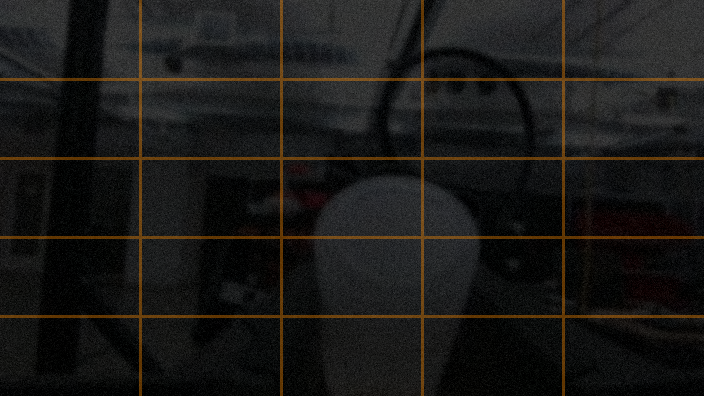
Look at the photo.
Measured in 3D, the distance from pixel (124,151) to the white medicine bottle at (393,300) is 551 cm.
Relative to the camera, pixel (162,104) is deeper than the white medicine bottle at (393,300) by 467 cm.
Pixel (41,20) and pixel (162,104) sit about 156 cm from each other.
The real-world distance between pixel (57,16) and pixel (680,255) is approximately 525 cm.
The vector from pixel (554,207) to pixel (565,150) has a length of 82 cm.
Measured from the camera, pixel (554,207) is 455 cm away.
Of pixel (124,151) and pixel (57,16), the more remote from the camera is pixel (124,151).
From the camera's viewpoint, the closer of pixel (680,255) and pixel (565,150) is pixel (680,255).
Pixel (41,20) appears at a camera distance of 326 cm.
